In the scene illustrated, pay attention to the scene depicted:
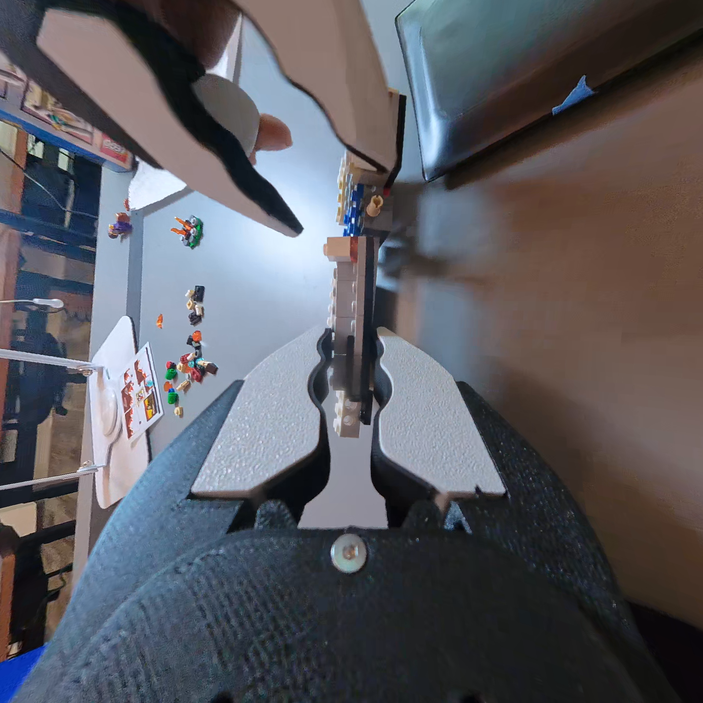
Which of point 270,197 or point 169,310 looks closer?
point 270,197

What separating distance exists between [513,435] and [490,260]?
100 millimetres

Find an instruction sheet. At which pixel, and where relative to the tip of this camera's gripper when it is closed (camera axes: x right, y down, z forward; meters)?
[140, 391], offset (-0.253, 0.058, 0.210)

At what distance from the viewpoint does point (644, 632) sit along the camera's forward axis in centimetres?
10.1

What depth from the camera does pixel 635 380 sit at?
0.11 metres

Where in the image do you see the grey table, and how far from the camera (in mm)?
(247, 285), 257 mm

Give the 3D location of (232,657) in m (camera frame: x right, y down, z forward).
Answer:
(-0.016, 0.041, 0.039)

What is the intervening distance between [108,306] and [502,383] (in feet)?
1.82

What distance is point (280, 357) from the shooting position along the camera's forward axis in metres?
0.11

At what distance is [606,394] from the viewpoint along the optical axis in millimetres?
117

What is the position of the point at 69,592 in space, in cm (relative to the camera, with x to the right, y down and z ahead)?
(-220.3, 187.7, 230.0)

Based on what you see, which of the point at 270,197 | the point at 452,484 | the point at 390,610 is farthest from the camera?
the point at 270,197

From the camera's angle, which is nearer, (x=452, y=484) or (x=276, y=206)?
(x=452, y=484)

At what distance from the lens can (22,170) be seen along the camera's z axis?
118.8cm

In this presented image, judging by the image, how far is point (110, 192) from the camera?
493 mm

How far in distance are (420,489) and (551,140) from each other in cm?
16.3

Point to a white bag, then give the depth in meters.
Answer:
(152, 188), 0.367 meters

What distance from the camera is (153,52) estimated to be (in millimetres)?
90

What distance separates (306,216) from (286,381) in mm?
171

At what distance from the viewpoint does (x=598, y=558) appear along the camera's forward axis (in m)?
0.05
